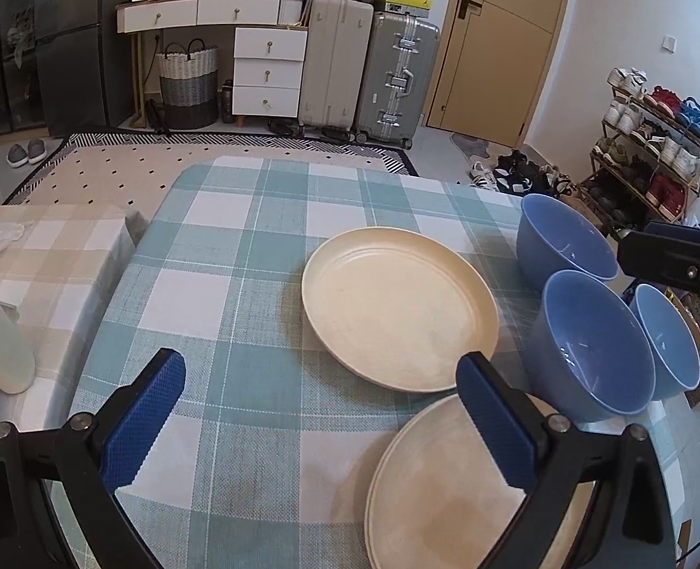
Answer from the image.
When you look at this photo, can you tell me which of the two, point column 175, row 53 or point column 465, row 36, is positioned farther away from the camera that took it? Point column 465, row 36, it's more distant.
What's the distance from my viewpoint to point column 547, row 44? Maybe 197 centimeters.
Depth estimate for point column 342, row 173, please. Maybe 60 centimeters.
